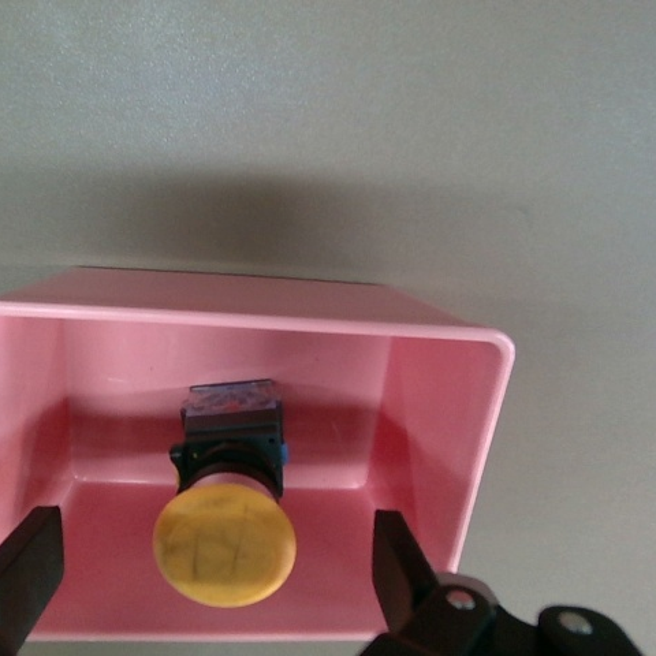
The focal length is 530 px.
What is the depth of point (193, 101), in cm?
17.7
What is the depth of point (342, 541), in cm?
20.7
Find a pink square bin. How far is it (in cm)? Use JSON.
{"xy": [73, 368], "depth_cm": 20.4}
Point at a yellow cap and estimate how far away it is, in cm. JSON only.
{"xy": [224, 543], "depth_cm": 13.8}
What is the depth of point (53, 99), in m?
0.173
